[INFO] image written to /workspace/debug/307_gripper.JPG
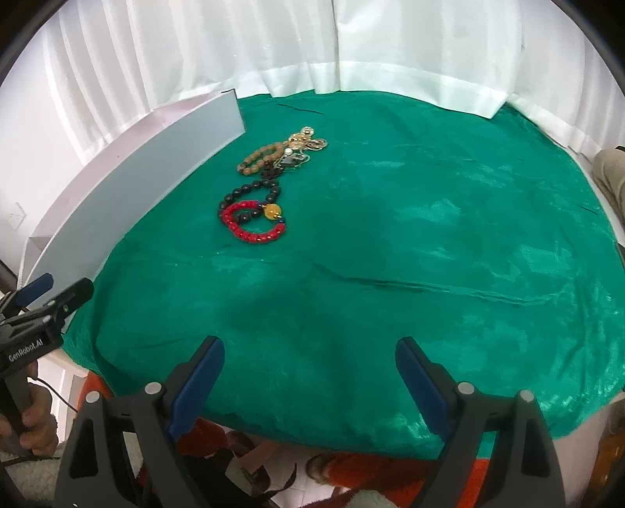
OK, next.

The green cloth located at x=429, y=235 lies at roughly 20.4 centimeters from the camera.
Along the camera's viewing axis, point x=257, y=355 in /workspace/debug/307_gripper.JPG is 15.6 centimeters out.
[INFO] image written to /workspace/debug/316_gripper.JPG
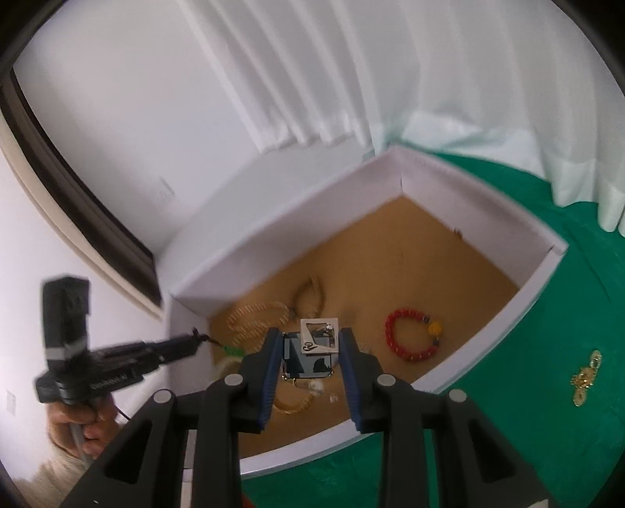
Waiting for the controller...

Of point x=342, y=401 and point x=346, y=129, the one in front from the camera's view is point x=342, y=401.
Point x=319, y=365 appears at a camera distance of 11.0 centimeters.
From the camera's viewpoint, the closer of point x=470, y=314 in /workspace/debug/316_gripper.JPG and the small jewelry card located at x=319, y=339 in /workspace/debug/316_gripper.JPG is the small jewelry card located at x=319, y=339 in /workspace/debug/316_gripper.JPG.
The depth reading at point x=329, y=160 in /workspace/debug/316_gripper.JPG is 61.7 centimeters.
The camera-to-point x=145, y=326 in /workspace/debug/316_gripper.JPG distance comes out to 79.5 centimeters.
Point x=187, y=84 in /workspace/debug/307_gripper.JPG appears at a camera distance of 51.0 centimeters.
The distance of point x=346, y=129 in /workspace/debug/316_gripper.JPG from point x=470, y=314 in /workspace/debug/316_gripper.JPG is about 63.4 centimeters.
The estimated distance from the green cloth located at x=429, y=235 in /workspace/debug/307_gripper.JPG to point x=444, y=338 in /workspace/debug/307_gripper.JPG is 10.3 centimeters.
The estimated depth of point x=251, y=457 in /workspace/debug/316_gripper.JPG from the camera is 14.1 centimeters.
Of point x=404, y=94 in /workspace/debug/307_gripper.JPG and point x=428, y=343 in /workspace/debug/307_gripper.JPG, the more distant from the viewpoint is point x=404, y=94 in /workspace/debug/307_gripper.JPG.
